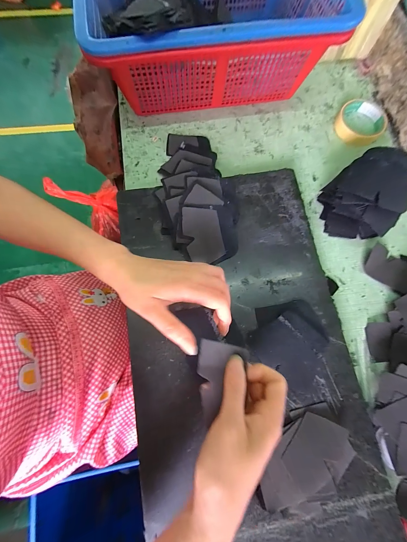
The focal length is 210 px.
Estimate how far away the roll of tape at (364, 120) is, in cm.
39.9
